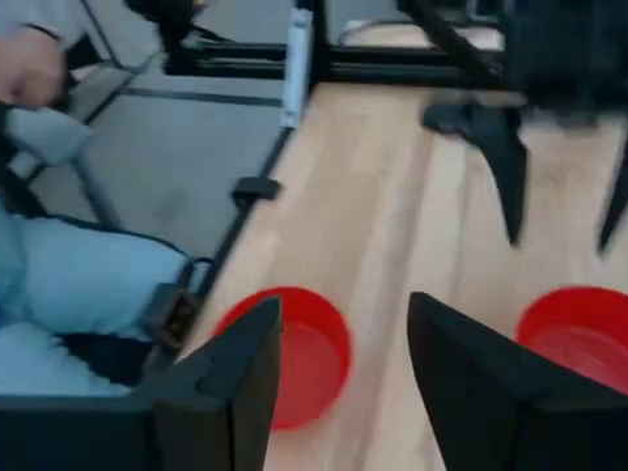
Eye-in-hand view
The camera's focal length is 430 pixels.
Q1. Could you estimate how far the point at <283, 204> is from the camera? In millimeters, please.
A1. It's roughly 486 millimeters from the lens.

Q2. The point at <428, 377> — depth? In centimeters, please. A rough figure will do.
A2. Somewhere near 9 centimeters.

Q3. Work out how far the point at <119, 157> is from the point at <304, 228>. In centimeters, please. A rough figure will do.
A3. Close to 170 centimeters.

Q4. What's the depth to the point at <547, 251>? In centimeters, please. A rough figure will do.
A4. 41 centimeters, roughly.

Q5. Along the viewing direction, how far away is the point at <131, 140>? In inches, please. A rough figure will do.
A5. Around 77 inches.

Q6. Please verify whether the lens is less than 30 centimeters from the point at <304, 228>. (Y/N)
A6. N

